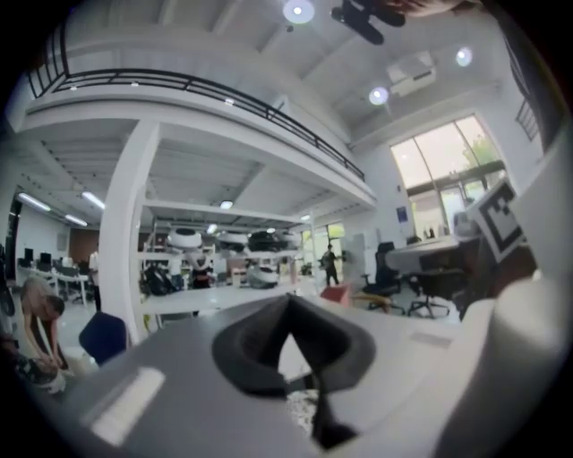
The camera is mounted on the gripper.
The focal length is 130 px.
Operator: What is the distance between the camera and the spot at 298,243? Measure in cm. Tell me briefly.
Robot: Seen from the camera, the spot at 298,243 lies at a depth of 168 cm.
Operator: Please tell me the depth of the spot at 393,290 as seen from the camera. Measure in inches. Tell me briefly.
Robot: The spot at 393,290 has a depth from the camera of 65 in.
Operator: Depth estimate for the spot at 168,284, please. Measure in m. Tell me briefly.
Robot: The camera is separated from the spot at 168,284 by 1.10 m.
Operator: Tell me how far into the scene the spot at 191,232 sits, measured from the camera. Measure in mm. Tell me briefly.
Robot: The spot at 191,232 has a depth from the camera of 1018 mm.
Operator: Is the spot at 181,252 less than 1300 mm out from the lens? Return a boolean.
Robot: true
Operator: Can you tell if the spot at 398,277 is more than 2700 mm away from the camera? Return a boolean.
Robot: false
